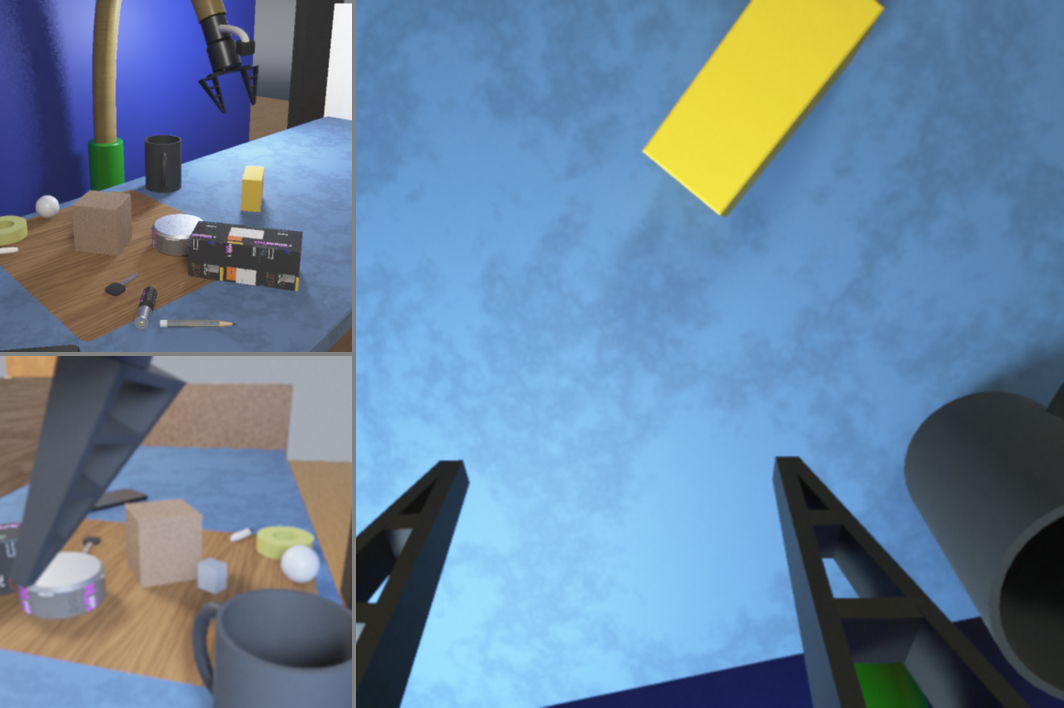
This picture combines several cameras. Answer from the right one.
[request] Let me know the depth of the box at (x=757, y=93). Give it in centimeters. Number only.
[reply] 19.2
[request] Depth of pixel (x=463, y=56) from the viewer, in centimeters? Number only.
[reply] 25.1
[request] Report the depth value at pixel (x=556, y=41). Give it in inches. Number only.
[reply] 9.8
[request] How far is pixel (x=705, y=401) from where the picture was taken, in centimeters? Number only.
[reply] 27.9
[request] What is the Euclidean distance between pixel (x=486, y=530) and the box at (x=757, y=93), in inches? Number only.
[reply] 10.0
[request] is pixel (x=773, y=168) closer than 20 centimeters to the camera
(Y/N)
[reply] N
